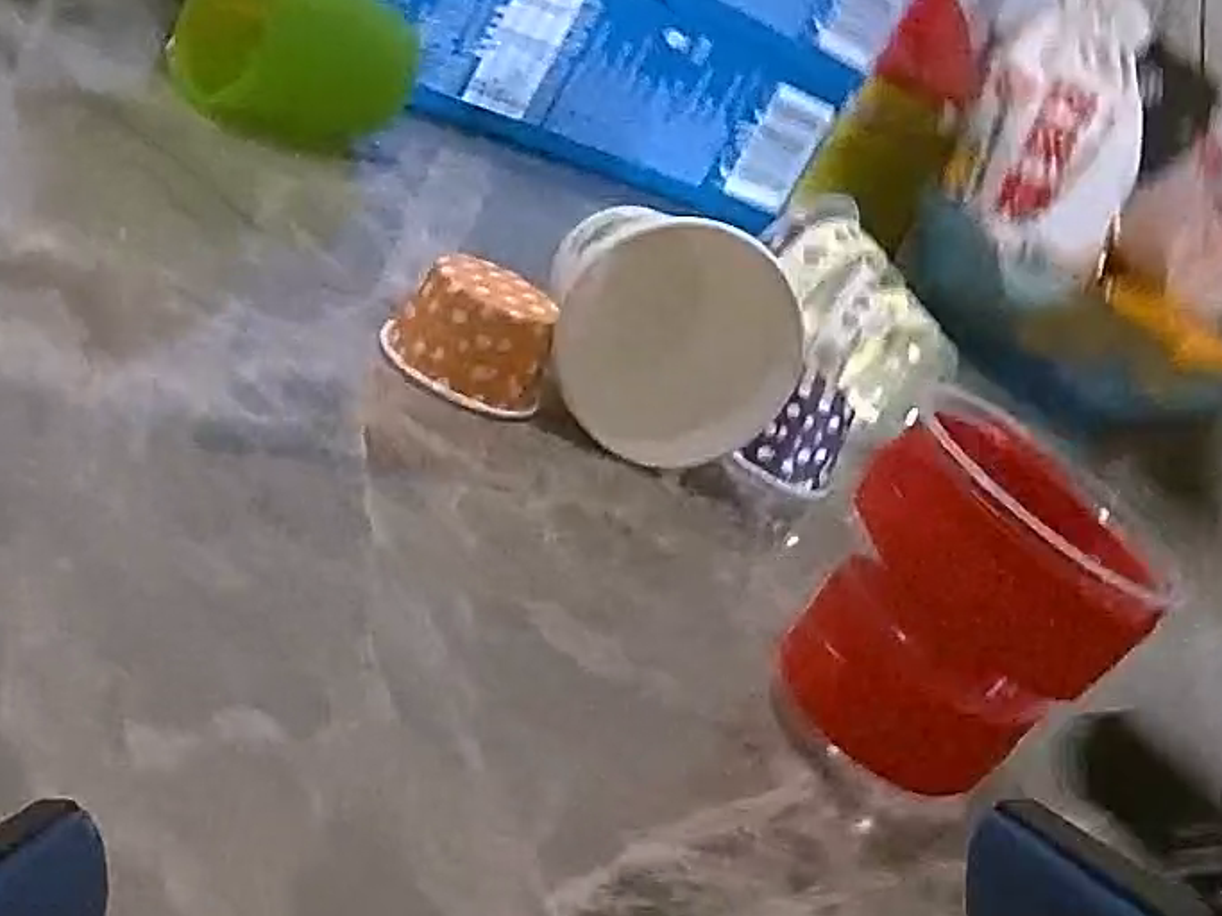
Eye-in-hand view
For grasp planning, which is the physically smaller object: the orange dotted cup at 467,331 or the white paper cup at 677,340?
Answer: orange dotted cup
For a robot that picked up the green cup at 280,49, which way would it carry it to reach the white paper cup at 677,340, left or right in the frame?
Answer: right
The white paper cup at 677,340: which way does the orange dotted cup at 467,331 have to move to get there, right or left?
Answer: right
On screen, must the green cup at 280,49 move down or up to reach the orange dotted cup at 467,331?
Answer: down
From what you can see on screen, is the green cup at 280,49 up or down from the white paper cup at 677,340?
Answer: up
